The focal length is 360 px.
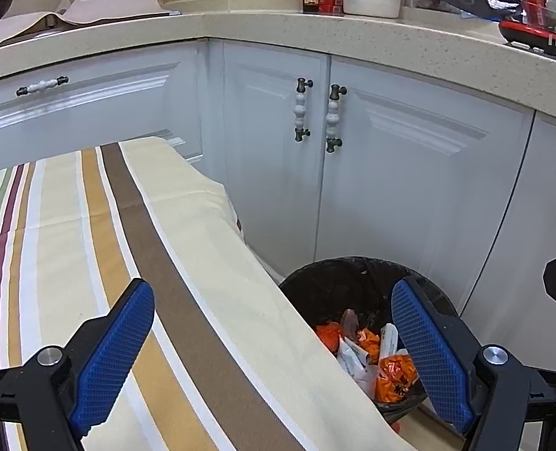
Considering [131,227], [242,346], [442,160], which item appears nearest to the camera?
[242,346]

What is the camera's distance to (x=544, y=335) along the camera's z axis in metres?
0.41

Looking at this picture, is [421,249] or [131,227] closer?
[131,227]

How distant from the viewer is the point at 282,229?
855 mm

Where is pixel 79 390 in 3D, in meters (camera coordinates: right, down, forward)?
(-0.045, 0.039, 0.067)

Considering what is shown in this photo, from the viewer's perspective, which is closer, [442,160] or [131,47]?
[442,160]

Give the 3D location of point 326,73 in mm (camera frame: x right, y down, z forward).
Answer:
(82, -255, 563)

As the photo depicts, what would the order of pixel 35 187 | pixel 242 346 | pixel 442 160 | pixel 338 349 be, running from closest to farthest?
1. pixel 242 346
2. pixel 35 187
3. pixel 442 160
4. pixel 338 349

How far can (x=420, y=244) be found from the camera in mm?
549

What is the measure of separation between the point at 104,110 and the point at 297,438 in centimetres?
77.3

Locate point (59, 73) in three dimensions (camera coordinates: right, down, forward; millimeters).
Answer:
(-462, -310, 601)

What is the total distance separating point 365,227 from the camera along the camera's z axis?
0.64 m

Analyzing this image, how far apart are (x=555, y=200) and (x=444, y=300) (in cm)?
21.6

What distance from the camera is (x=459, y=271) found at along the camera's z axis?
50.5 cm

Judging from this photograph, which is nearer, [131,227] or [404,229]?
[131,227]

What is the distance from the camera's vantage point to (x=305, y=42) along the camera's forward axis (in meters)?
0.54

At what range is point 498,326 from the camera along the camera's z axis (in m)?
0.47

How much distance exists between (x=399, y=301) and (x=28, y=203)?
1.376 feet

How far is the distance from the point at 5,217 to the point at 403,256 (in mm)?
592

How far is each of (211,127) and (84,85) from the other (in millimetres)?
359

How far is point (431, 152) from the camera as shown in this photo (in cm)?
47.6

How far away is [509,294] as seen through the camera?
0.44m

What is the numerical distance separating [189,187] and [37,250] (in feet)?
0.60
